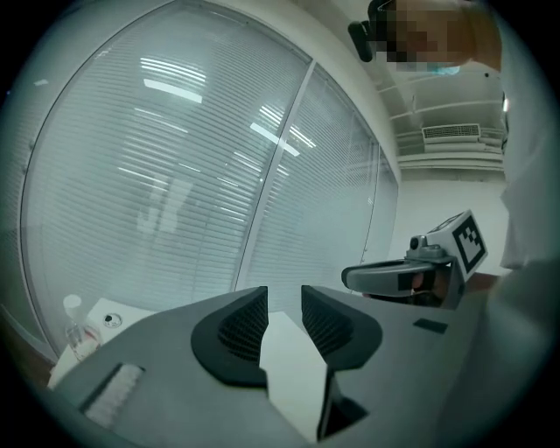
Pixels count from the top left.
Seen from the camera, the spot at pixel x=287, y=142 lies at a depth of 55 cm.
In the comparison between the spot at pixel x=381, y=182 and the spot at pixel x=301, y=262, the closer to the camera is the spot at pixel x=301, y=262.
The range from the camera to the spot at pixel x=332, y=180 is 74 cm.
